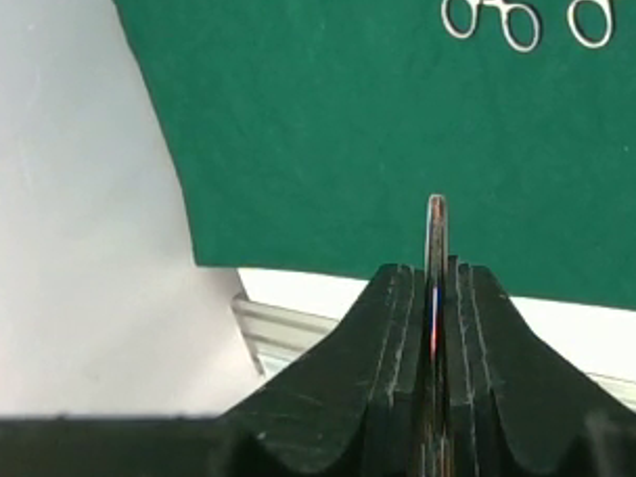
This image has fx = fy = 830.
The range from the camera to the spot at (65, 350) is 74.8 cm.
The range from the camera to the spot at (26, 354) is 72.5 cm.
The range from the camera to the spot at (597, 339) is 52.8 cm.
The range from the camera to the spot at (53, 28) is 70.8 cm.
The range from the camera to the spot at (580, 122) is 44.9 cm.
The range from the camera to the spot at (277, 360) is 84.8 cm.
